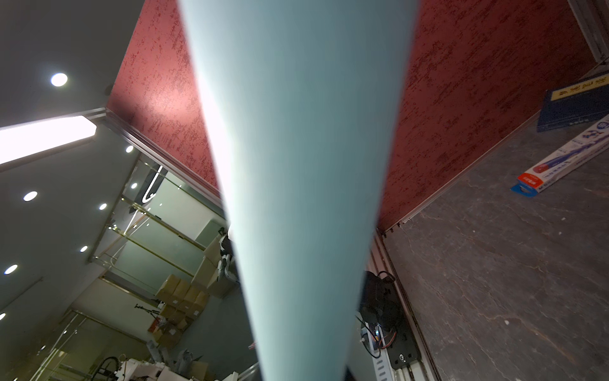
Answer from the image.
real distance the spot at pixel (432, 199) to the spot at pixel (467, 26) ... 0.443 m
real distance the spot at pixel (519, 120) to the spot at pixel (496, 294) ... 0.503 m
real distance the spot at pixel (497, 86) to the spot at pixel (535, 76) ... 0.094 m
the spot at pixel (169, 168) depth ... 0.707 m
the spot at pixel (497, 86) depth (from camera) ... 0.588 m
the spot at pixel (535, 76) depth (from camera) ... 0.573 m
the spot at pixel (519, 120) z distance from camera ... 0.623 m
